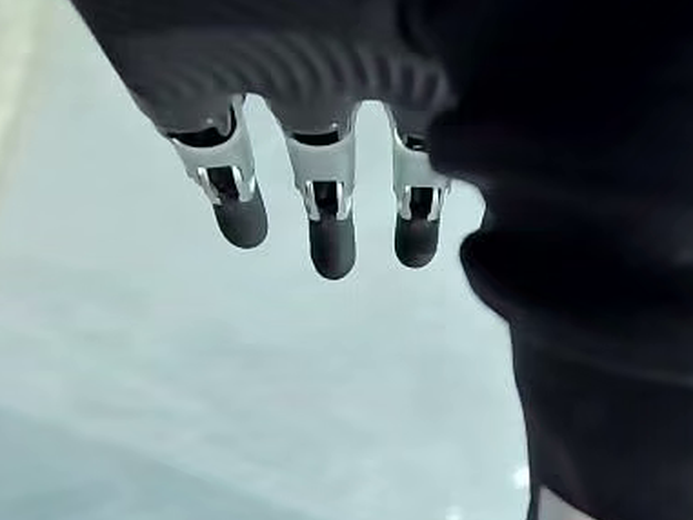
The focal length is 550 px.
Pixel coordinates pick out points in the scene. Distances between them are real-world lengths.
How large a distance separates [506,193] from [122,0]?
0.050 m

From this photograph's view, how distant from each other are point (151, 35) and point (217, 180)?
0.067 m

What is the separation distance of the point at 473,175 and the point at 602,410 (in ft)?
0.092

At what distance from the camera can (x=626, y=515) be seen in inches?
2.13

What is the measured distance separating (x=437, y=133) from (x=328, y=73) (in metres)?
0.022

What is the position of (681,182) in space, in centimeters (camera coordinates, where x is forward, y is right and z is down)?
(4.4, 2.8, -0.6)

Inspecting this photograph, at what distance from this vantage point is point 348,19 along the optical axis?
0.216 feet

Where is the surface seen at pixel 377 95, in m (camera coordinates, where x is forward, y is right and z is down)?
(0.078, 0.004, -0.022)

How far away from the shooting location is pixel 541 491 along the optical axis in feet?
0.212

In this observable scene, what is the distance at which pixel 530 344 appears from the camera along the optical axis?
5.8 centimetres

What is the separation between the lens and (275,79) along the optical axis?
80mm

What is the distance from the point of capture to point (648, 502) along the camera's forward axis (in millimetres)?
52

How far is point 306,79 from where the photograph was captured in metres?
0.078

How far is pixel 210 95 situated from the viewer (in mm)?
89

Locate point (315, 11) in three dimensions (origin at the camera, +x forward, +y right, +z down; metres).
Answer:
(0.066, -0.003, -0.027)

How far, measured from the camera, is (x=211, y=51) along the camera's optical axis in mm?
76
